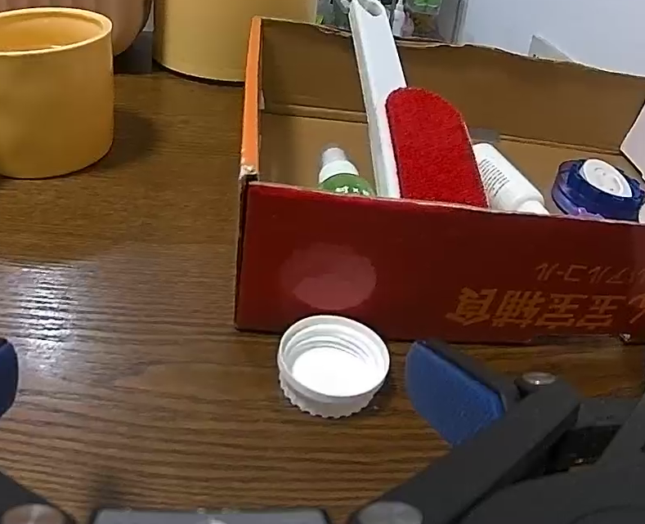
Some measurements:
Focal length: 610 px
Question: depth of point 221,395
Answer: Estimated at 222 mm.

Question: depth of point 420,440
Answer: Estimated at 220 mm.

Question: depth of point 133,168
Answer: Estimated at 342 mm.

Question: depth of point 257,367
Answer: Estimated at 236 mm.

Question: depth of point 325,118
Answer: Estimated at 430 mm.

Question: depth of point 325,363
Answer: Estimated at 227 mm.

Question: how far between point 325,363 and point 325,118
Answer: Looks like 246 mm.

